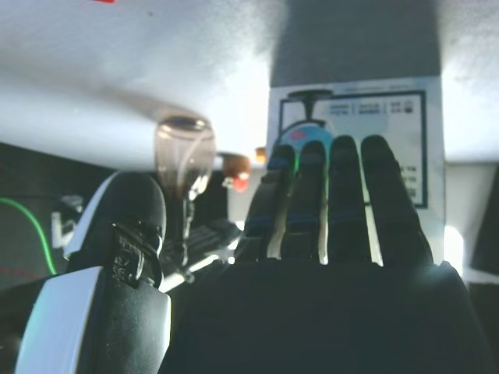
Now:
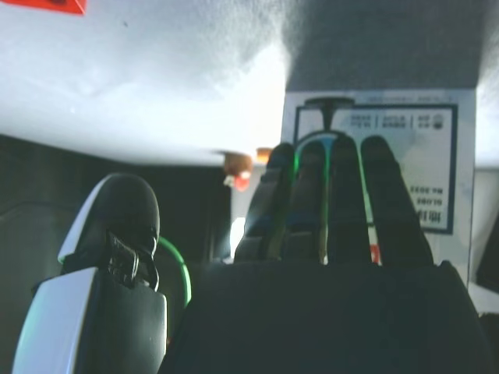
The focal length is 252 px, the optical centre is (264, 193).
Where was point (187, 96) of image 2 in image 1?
[195, 92]
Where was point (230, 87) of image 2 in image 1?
[238, 81]
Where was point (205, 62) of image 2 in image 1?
[217, 55]
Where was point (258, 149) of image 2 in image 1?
[256, 150]
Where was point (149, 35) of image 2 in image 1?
[168, 27]
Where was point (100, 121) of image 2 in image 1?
[101, 123]
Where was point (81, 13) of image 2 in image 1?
[111, 2]
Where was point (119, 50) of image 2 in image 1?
[136, 43]
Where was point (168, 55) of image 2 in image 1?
[183, 48]
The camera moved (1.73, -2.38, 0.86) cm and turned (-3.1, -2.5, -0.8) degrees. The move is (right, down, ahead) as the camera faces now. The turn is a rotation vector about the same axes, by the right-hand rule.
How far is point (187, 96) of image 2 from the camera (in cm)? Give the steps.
Match in image 1: (195, 92)
Lens distortion: small
With the camera's turn undone = (195, 92) rotated by (3.1, 2.5, 0.8) degrees = (207, 76)
Parallax in x = 207 - 187 = 20 px
Pixels from centre = 207 - 264 = -57 px
Depth = (focal length * move right - pixels from centre * move ahead) / parallax = (252 * 1.73 - (-57) * 0.86) / 20 = (435.96 - (-49.02)) / 20 = 484.98 / 20 = 24.2 cm
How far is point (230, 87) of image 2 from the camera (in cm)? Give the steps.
Match in image 1: (238, 81)
Lens distortion: small
With the camera's turn undone = (238, 81) rotated by (3.1, 2.5, 0.8) degrees = (250, 64)
Parallax in y = 64 - 87 = -23 px
Pixels from centre = 64 - 193 = -129 px
Depth = (focal length * move down - pixels from centre * move ahead) / parallax = (252 * (-2.38) - (-129) * 0.86) / (-23) = (-599.76 - (-110.94)) / (-23) = -488.82 / (-23) = 21.3 cm
